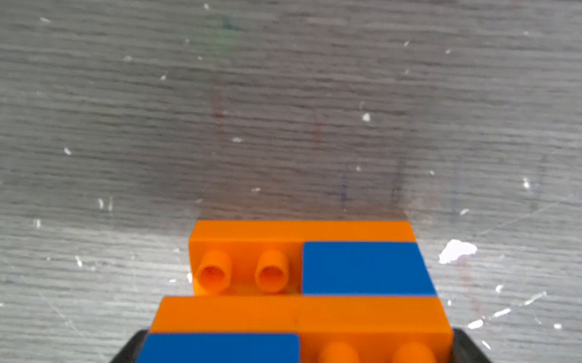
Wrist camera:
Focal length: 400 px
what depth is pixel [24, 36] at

10.1 centimetres

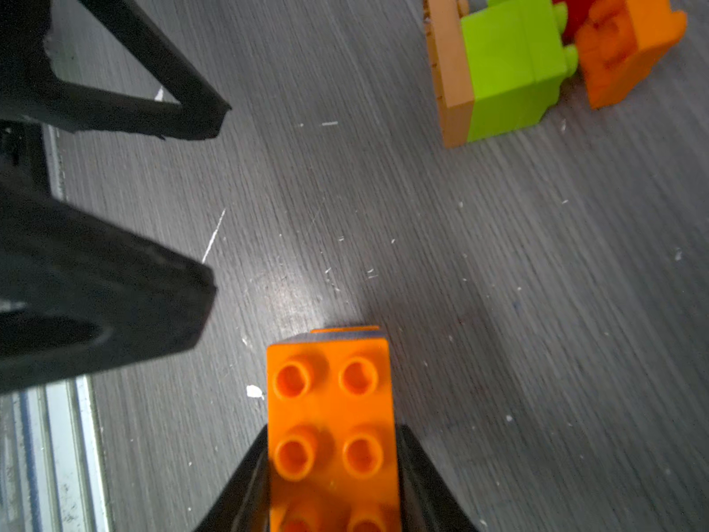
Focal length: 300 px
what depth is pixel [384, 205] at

14.5 centimetres

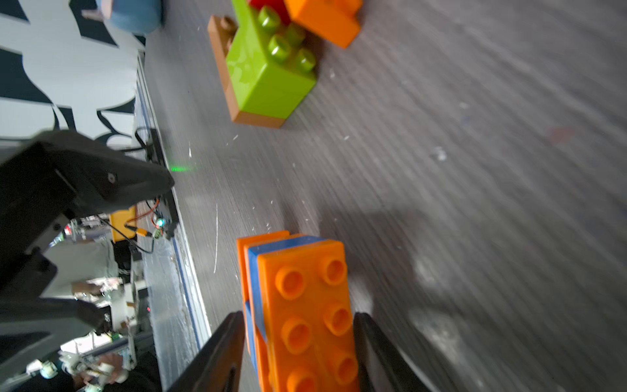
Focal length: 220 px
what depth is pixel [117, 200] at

17.5 centimetres

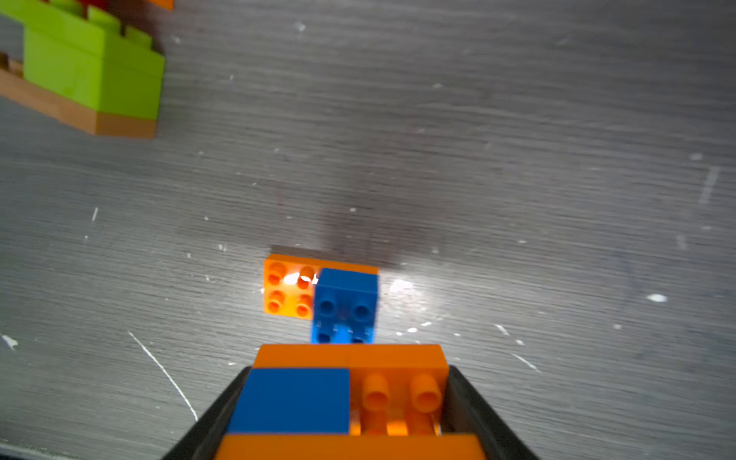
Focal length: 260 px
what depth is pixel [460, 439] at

6.3 centimetres

